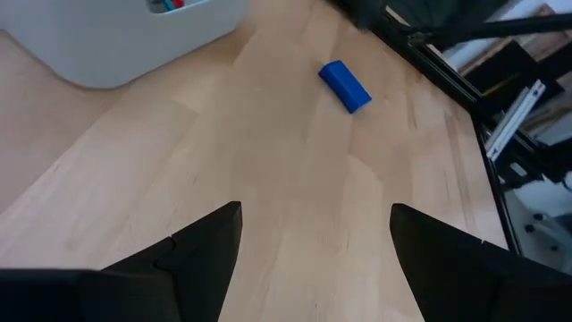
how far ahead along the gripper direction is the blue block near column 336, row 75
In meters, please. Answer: 0.249 meters
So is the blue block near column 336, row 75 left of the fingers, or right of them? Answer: right
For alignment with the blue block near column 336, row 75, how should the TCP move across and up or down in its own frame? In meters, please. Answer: right: 0.044 meters, then up: 0.038 meters
